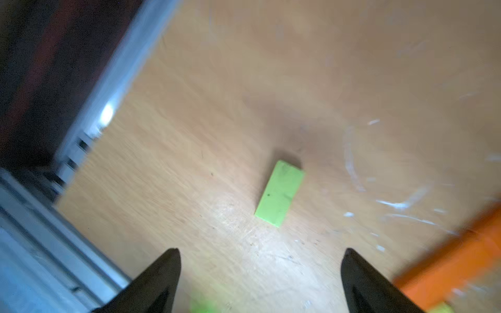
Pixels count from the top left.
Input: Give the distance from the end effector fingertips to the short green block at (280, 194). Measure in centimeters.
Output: 8.6
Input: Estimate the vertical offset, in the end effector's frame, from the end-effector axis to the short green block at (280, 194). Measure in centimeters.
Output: 2.2 down
